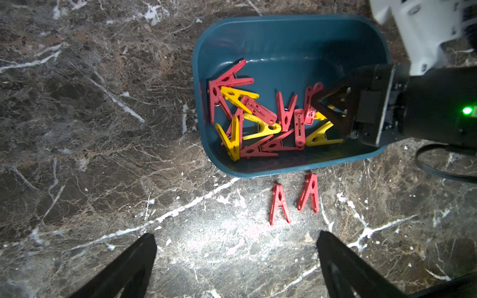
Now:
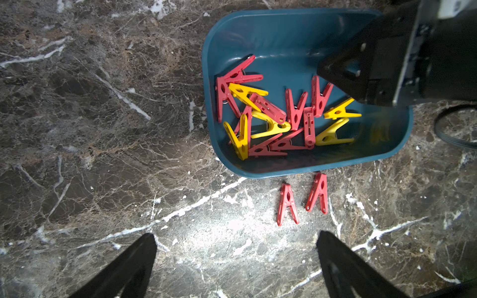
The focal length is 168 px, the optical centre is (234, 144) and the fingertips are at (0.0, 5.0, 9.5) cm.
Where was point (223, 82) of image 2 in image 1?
[215, 85]
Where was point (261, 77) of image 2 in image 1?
[252, 80]
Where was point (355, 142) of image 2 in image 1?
[344, 142]
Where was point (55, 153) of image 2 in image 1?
[50, 156]
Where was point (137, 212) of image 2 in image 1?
[131, 213]
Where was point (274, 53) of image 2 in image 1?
[265, 57]
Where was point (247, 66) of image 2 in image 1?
[238, 70]
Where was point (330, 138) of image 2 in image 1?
[320, 138]
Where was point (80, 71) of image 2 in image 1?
[75, 76]
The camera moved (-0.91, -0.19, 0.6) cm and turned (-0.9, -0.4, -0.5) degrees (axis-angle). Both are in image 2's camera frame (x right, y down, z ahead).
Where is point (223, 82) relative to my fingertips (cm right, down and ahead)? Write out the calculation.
In image 1: (215, 85)
Lens distortion: small
Without the rotation = (215, 85) rotated by (0.9, 0.4, 0.5) degrees = (217, 82)
Shift in x = 217 − 223 = -6 px, too small to triangulate
Estimated depth ≈ 22.0 cm
Right of the camera ≈ -1.4 cm
Down from the camera ≈ -7.7 cm
From the fingertips = (right, down, depth) − fingertips = (-1.4, -7.7, 22.0) − (0.0, 5.0, 9.5) = (-1.4, -12.7, 12.5) cm
Would closing now pinch that exact spot? no
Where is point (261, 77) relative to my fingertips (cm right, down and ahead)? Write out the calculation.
In image 1: (252, 80)
Lens distortion: small
Without the rotation = (252, 80) rotated by (0.9, 0.4, 0.5) degrees = (254, 77)
Shift in x = 254 − 261 = -7 px, too small to triangulate
Estimated depth ≈ 23.1 cm
Right of the camera ≈ 3.8 cm
Down from the camera ≈ -8.7 cm
From the fingertips = (right, down, depth) − fingertips = (3.8, -8.7, 23.1) − (0.0, 5.0, 9.5) = (3.8, -13.7, 13.6) cm
Would closing now pinch that exact spot? no
